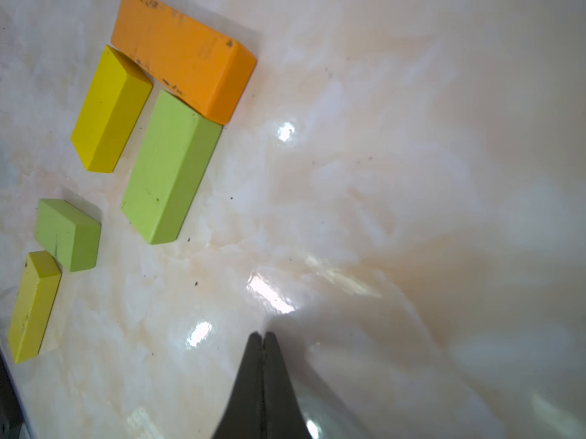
Point (388, 101) is at a depth of eight centimetres.
Point (478, 331) has a depth from the camera of seven centimetres.
Going straight from point (90, 384) to point (364, 230) covers twenty-one centimetres.
The estimated depth of point (384, 56) from the camera is eight centimetres.
Along the camera's viewing axis, point (90, 384) is sixteen centimetres out.
The estimated depth of point (209, 89) from the camera is nine centimetres.
